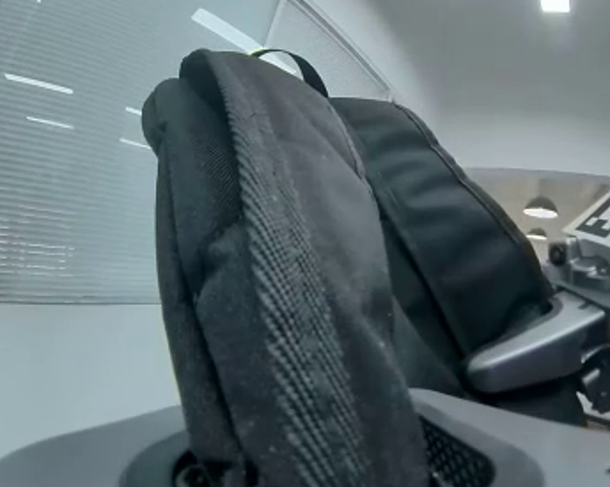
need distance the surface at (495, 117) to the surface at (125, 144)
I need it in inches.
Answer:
121.2 inches
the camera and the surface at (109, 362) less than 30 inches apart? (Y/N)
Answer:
Y
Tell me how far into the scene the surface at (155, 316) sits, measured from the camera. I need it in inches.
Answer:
32.9 inches
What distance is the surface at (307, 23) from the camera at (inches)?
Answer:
50.5 inches
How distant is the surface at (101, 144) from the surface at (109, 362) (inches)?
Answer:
27.1 inches
